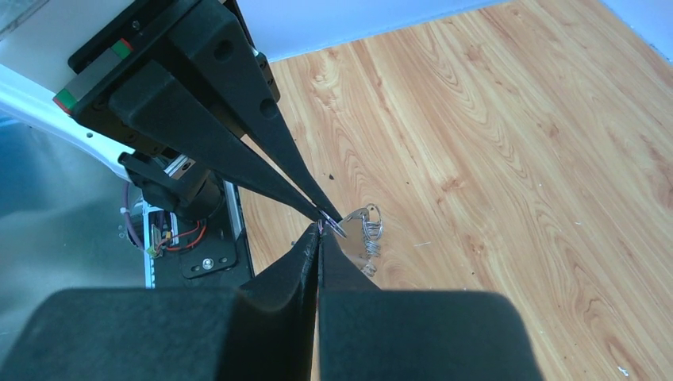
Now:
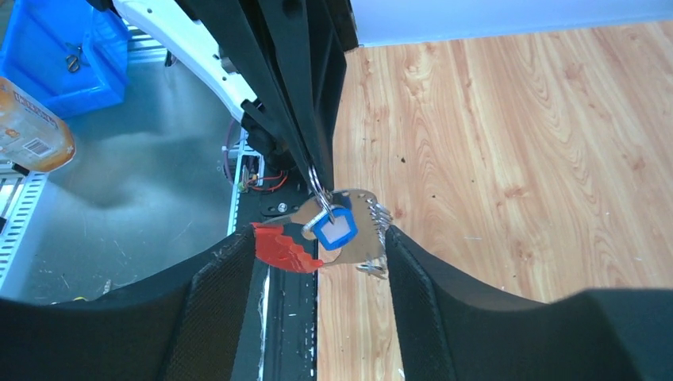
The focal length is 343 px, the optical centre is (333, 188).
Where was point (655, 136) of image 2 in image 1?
[559, 100]
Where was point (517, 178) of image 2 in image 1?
[449, 169]
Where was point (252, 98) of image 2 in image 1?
[129, 150]
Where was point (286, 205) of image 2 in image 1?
[211, 259]
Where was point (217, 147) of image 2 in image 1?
[116, 209]
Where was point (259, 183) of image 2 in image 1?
[174, 242]
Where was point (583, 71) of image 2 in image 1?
[482, 50]
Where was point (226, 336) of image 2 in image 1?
on the gripper
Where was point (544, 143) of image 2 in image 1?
[466, 128]
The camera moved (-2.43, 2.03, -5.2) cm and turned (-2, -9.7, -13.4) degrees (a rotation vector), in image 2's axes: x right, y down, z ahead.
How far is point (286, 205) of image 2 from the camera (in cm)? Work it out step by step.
In image 1: (211, 259)
Lens distortion: small
With the camera's turn undone = (211, 259) rotated by (2, 9.7, 13.4) degrees = (262, 222)
Shift in x = 262 - 286 = -24 px
Pixels from centre = 262 - 333 = -71 px
Depth = (focal length · move right - pixels from centre · move ahead) / shift = (343 · (-2.43) - (-71) · (-5.2)) / (-24) = (-833.49 - 369.2) / (-24) = -1202.69 / (-24) = 50.1 cm
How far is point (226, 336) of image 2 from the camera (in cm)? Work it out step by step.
In image 1: it moves with the camera, so can't triangulate
Estimated depth ≈ 10.6 cm
